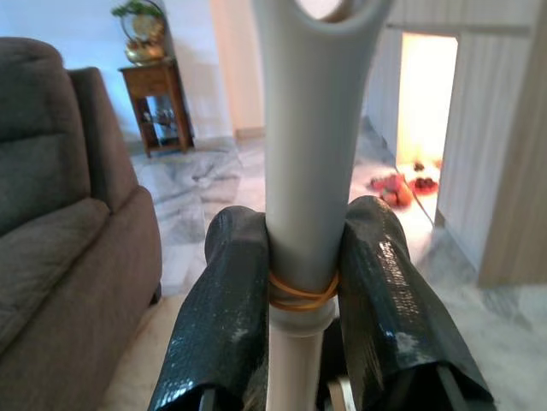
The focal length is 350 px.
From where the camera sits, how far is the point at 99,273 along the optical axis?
0.86m

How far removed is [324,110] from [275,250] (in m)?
0.04

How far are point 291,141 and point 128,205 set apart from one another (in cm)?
106.8

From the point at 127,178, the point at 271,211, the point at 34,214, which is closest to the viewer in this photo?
the point at 271,211

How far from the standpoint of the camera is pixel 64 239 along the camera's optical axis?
80.7 centimetres

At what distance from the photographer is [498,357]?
96.9 cm

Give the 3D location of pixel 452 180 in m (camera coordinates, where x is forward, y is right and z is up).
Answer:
(1.367, 0.690, 0.095)

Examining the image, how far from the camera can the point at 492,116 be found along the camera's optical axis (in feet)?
3.42

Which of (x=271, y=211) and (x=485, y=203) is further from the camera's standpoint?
(x=485, y=203)

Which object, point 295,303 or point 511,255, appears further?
point 511,255

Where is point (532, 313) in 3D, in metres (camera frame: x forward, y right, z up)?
(1.091, 0.801, -0.343)

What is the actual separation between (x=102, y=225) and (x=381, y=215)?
961 mm

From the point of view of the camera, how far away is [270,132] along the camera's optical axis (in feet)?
0.24

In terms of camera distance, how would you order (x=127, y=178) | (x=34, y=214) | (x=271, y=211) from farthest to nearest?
(x=127, y=178) > (x=34, y=214) > (x=271, y=211)

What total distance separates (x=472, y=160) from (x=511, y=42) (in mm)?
390

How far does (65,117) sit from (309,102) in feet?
3.24

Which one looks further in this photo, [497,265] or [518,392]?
[497,265]

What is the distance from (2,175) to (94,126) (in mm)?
245

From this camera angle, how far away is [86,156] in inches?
36.56

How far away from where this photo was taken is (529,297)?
45.25 inches

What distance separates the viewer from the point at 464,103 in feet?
4.02

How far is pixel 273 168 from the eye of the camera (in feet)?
0.25

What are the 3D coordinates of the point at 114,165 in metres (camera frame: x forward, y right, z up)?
(1.001, -0.466, 0.111)
